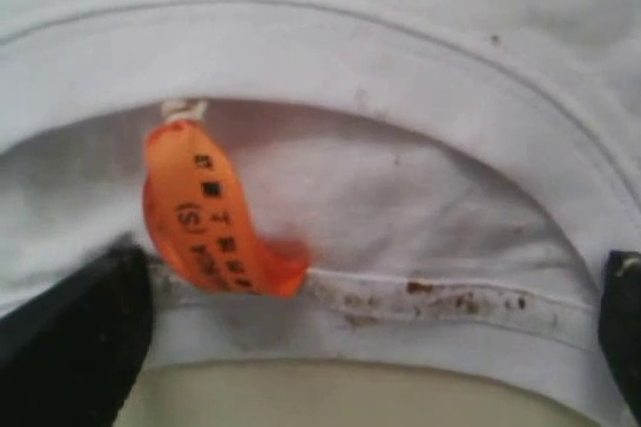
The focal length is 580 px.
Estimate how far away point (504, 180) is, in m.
0.11
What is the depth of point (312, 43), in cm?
10.5
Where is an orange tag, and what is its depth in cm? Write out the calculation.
Position in the image: (200, 211)
Opposite edges: (145, 141), (267, 295)
Size in pixels = sqrt((267 - 145)**2 + (295 - 141)**2) = 196 px
Physical size ~ 3.5 cm
Depth = focal length * physical size / size in pixels = 580 * 3.5 / 196 = 10.4 cm
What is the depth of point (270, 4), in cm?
10.5
